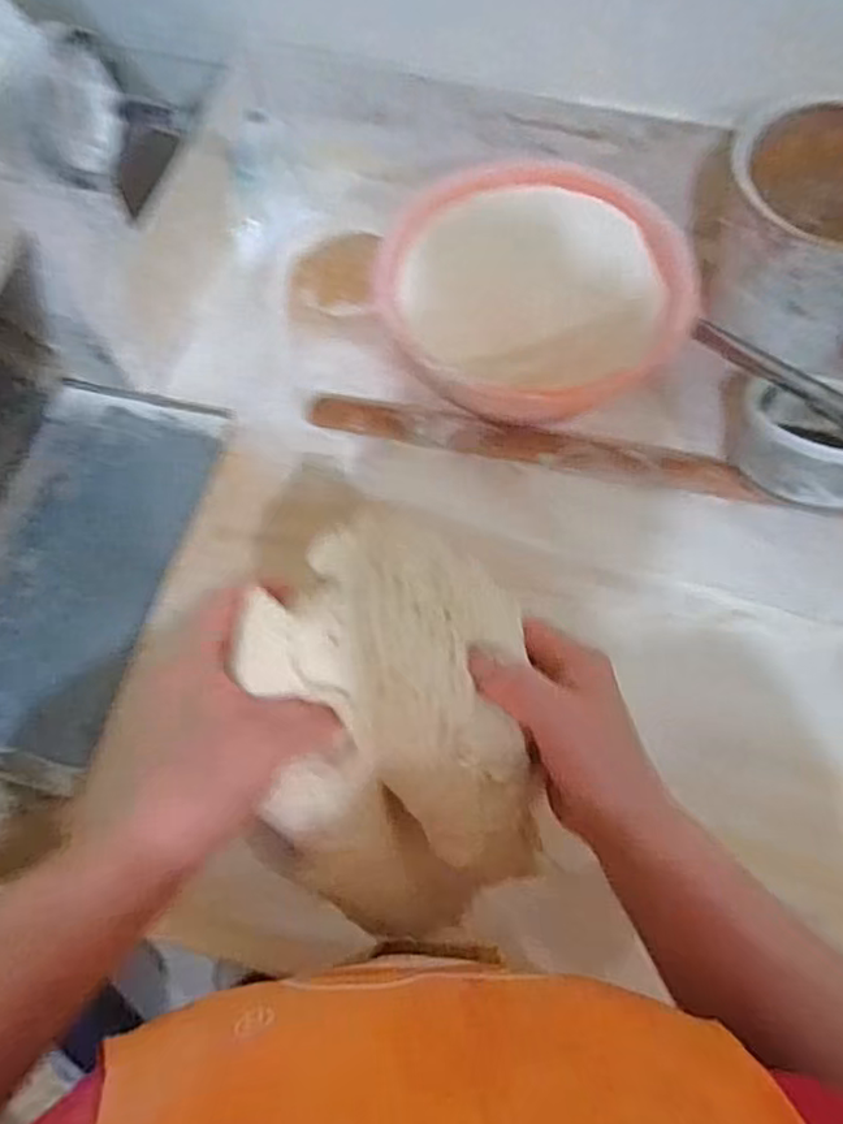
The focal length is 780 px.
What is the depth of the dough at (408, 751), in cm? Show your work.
Edges: (387, 511), (387, 939)
True size ≈ 22.1 cm
Size in pixels = 939 - 511 = 428 px
Depth = focal length * true size / size in pixels = 780 * 22.1 / 428 = 40.3 cm
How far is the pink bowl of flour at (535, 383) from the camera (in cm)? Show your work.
Edges: (373, 291), (700, 291)
True size ≈ 29.3 cm
Size in pixels = 700 - 373 = 327 px
Depth = focal length * true size / size in pixels = 780 * 29.3 / 327 = 69.9 cm
